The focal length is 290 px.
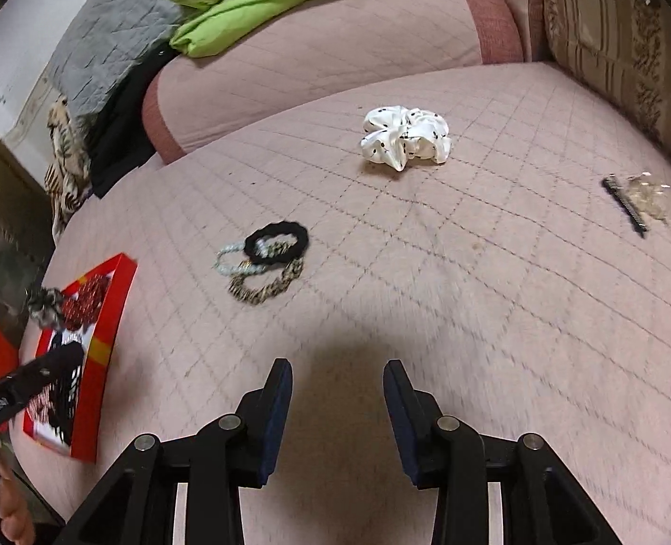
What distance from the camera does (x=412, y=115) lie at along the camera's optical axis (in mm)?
240

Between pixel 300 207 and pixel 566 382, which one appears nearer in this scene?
pixel 566 382

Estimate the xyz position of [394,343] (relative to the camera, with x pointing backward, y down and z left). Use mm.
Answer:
(-168, 42, -35)

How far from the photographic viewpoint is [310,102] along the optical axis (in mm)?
439

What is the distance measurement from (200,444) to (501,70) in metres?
0.56

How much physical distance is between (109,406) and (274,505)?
8.49 inches

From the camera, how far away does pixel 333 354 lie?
17.7cm

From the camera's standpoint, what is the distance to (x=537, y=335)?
0.14m

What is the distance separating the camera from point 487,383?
0.439 feet

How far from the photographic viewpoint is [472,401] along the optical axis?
13.2cm

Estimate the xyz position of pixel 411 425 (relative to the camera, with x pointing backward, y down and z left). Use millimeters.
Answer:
(-75, 44, -22)

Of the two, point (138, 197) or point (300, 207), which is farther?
point (138, 197)

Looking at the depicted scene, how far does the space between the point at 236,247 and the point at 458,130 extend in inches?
10.02

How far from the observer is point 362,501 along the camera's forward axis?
0.12 metres

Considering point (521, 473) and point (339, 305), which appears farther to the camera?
point (339, 305)

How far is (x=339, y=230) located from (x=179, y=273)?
18.0 cm

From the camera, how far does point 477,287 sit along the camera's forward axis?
0.550 feet

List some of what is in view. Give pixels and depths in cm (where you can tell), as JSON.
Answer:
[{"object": "hair clip", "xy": [636, 198]}, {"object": "white dotted scrunchie", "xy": [406, 139], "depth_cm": 20.3}]
